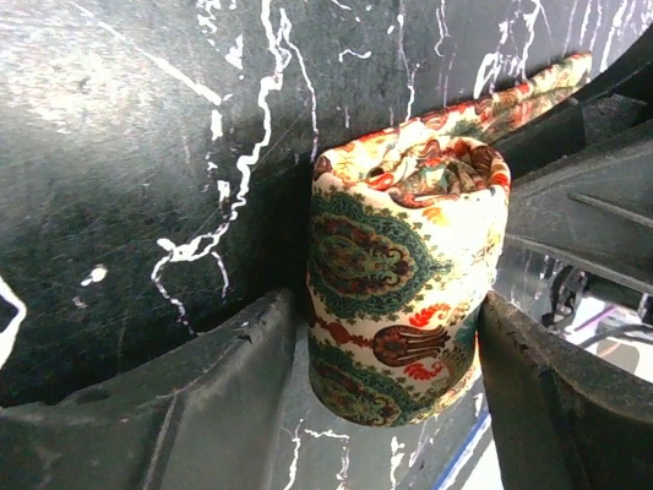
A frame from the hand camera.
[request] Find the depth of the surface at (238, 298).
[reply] 13.9 cm.
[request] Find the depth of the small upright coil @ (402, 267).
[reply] 11.7 cm.
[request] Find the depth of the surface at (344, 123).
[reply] 14.8 cm.
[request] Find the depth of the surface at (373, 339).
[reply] 12.9 cm.
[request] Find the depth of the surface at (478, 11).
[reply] 18.3 cm.
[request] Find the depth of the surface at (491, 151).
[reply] 14.6 cm.
